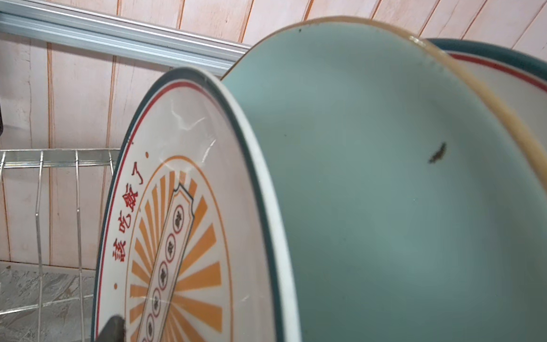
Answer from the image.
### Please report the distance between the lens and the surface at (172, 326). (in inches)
The camera is 5.0 in from the surface at (172, 326).

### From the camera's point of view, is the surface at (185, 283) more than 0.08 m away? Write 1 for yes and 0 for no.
1

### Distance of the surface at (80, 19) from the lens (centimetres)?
Estimated at 27.0 cm.

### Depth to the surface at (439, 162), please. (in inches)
3.6 in.

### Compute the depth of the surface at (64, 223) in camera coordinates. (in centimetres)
Close to 43.5 cm.

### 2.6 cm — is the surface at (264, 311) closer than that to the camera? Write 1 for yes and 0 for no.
0

